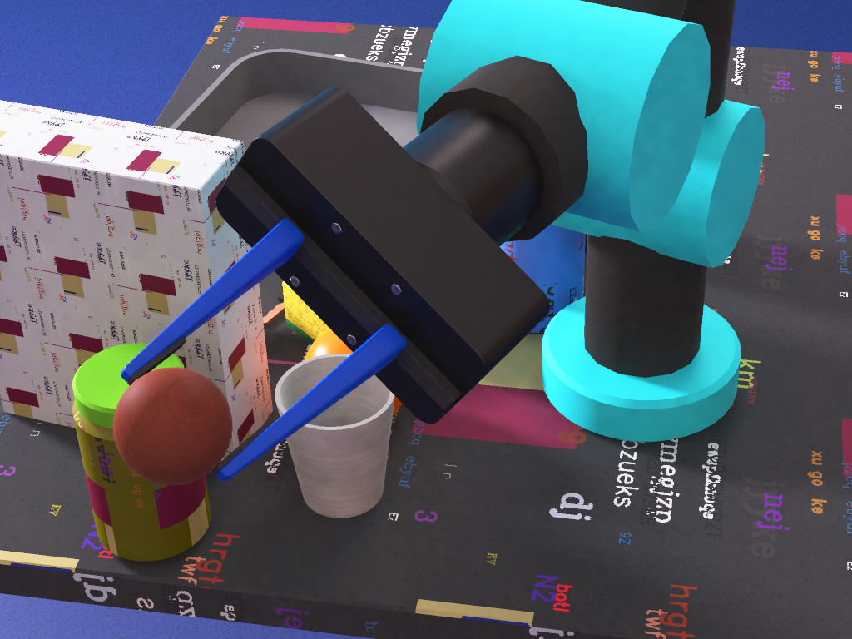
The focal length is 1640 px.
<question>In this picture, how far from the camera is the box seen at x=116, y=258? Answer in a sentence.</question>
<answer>The camera is 0.983m from the box seen at x=116, y=258.</answer>
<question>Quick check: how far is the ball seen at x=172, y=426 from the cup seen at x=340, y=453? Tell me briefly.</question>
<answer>About 0.401m apart.</answer>
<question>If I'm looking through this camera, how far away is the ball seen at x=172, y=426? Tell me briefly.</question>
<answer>Estimated at 0.574m.</answer>
